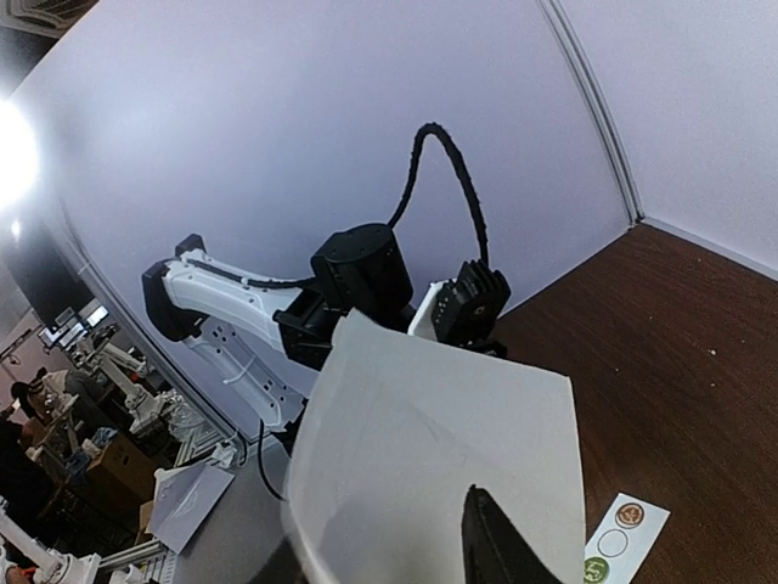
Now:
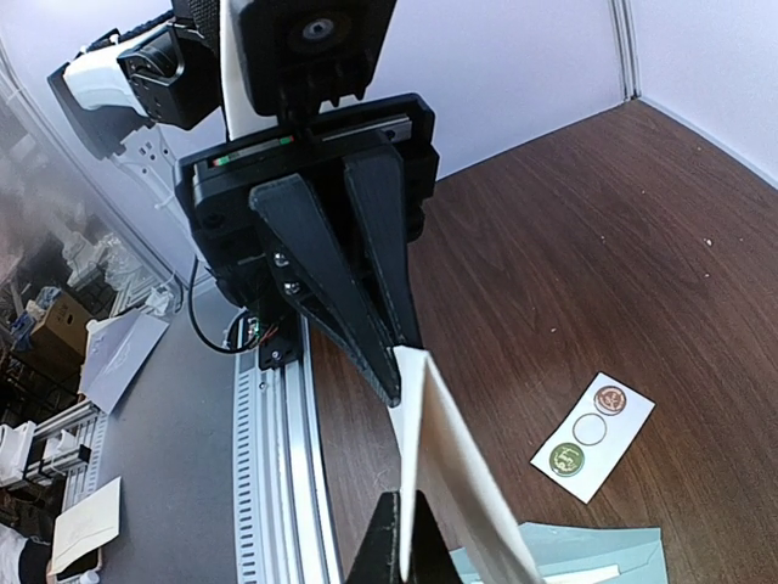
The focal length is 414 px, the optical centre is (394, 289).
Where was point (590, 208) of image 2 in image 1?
[604, 344]
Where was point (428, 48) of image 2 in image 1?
[446, 217]
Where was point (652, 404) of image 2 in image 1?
[667, 512]
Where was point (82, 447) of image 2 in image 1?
[150, 580]
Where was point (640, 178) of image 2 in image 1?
[647, 304]
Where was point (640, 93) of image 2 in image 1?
[643, 214]
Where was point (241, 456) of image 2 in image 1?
out of view
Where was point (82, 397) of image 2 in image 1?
[146, 536]
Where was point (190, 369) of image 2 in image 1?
[257, 517]
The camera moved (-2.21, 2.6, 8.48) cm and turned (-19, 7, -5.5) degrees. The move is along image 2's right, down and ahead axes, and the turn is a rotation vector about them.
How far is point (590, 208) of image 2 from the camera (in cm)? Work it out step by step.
Same point in image 1: (604, 344)
Lens distortion: too large to triangulate
Estimated depth ≈ 51.7 cm
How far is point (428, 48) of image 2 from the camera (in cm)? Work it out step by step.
Same point in image 1: (446, 217)
Lens distortion: too large to triangulate
Estimated depth ≈ 58.4 cm
